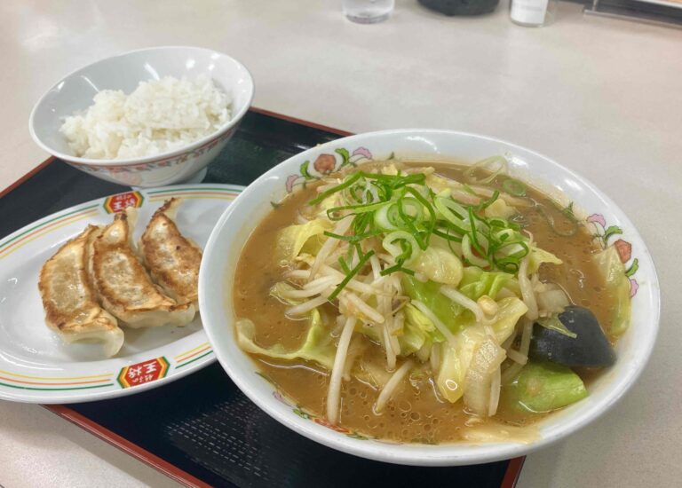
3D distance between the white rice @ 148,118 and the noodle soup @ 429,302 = 0.26 m
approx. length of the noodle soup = 0.17 m
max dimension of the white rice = 0.11 m
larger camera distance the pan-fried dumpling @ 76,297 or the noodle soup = the pan-fried dumpling
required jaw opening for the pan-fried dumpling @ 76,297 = 0.03 m
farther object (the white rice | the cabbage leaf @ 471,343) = the white rice
